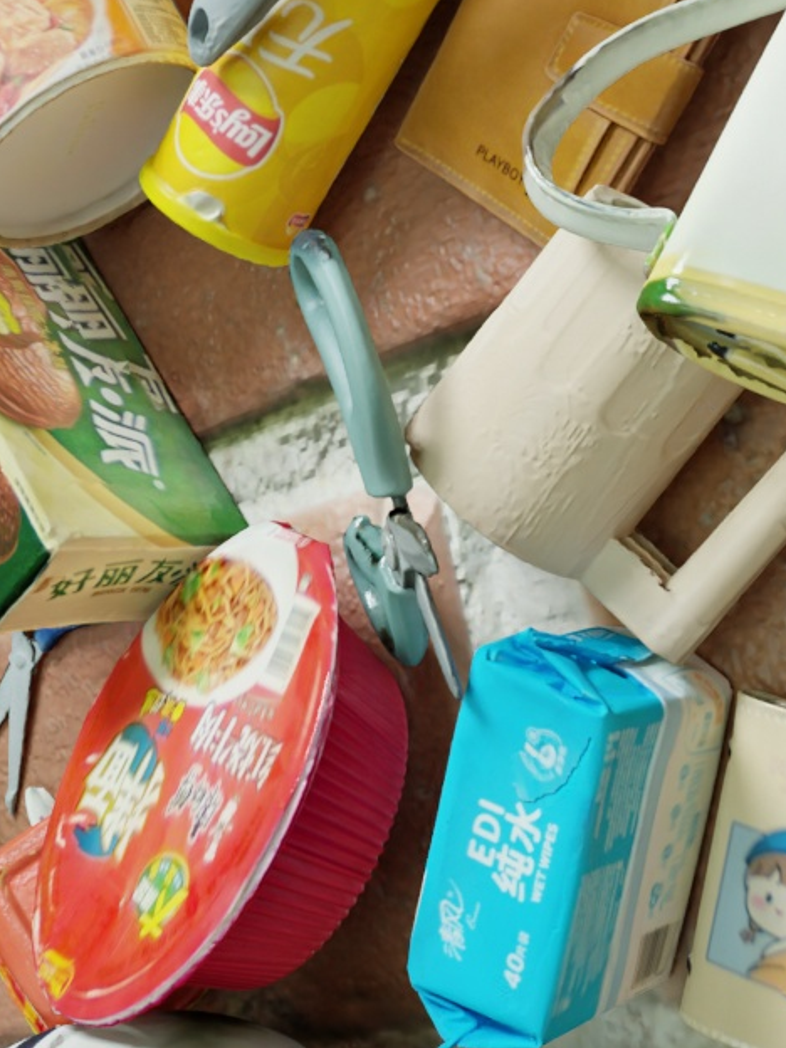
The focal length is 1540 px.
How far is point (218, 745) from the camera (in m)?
0.544
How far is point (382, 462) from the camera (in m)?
0.523
